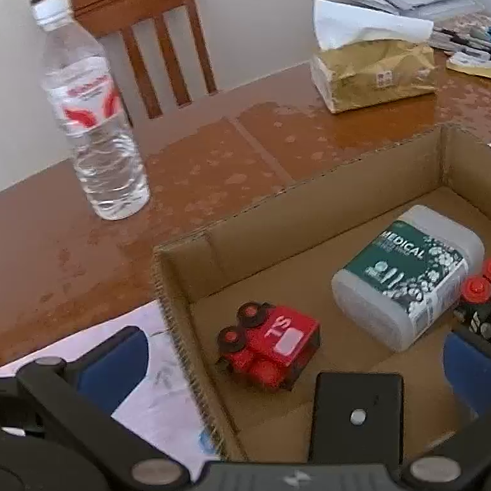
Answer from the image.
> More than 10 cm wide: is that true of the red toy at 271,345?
nope
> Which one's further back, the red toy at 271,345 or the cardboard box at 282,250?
The cardboard box is further.
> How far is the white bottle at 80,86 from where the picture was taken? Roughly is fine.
Its depth is about 36 cm.
